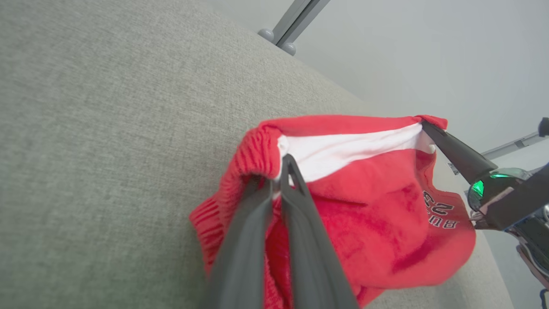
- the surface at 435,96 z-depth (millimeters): 693
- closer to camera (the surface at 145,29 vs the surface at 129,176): surface at 129,176
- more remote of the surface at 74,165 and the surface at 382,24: surface at 382,24
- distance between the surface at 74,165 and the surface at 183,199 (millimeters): 49
